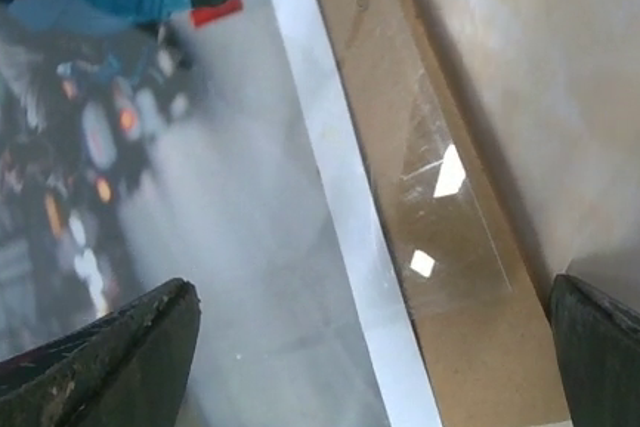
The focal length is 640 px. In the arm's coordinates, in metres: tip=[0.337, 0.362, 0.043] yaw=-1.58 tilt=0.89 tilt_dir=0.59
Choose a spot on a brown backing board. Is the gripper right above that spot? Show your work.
Brown backing board: at (485, 339)
Where the gripper would land: (427, 269)
Error right in the picture ≈ 0.017 m
Error up in the picture ≈ -0.016 m
Picture right, in the arm's axes = (cos(yaw), sin(yaw)) = (cos(-1.58), sin(-1.58)) = (-0.009, -1.000)
Picture up, in the arm's axes = (-sin(yaw), cos(yaw)) = (1.000, -0.009)
Move = error right × picture right + error up × picture up = 0.017 × (-0.009, -1.000) + (-0.016) × (1.000, -0.009) = (-0.016, -0.017) m
Target = tip + move = (0.337, 0.362) + (-0.016, -0.017) = (0.321, 0.345) m
Length of the move = √((-0.016)² + (-0.017)²) = 0.023 m
Lined up (within 0.02 m)? 0.023 ≥ 0.02, so no
